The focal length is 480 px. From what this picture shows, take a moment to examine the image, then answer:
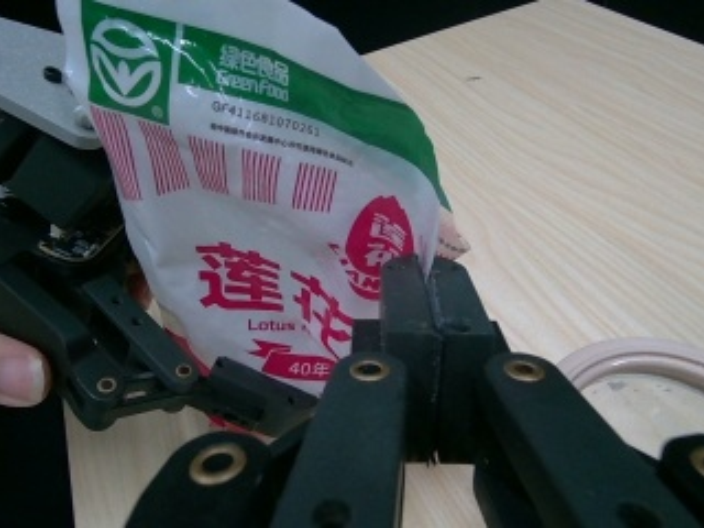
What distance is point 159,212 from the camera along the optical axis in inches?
4.35

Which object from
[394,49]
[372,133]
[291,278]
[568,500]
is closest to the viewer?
[568,500]

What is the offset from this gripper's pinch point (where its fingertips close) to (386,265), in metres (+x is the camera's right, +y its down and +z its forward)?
(-0.007, -0.008, -0.002)

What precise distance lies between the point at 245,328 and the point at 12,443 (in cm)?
26.3

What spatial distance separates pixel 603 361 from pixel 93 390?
0.149 m

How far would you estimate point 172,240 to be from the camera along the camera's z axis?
117 mm

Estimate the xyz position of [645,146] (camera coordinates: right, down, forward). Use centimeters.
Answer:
(22.1, -8.9, 34.6)

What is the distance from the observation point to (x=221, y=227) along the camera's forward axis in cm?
11.4

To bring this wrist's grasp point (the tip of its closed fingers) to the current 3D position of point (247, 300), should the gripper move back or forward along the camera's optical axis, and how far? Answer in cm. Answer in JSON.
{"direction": "forward", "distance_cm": 2.2}

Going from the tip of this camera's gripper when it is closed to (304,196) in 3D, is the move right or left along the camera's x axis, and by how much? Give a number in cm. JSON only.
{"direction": "left", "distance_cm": 2.5}

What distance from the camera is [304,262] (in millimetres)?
123

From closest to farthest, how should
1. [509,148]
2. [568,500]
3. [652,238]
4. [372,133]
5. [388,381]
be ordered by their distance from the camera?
1. [568,500]
2. [388,381]
3. [372,133]
4. [652,238]
5. [509,148]

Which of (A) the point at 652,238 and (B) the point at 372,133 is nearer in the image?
(B) the point at 372,133

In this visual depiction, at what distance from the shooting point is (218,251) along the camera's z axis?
120mm

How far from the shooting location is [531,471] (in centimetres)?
5.6

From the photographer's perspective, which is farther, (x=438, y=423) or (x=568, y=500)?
(x=438, y=423)

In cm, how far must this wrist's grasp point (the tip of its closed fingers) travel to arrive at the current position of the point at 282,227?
3.5

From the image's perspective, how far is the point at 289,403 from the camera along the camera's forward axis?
0.500 feet

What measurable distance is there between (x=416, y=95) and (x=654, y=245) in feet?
0.788

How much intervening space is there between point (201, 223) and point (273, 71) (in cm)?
4.0

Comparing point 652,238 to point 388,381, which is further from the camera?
point 652,238

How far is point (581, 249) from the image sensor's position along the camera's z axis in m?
0.286

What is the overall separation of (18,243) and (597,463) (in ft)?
0.550

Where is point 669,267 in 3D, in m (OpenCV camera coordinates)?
(0.186, 0.002, 0.269)

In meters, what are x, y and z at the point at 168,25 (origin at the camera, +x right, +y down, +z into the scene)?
(-0.033, -0.043, 0.088)

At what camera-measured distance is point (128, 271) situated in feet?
0.571

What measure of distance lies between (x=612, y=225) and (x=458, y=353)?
10.47 inches
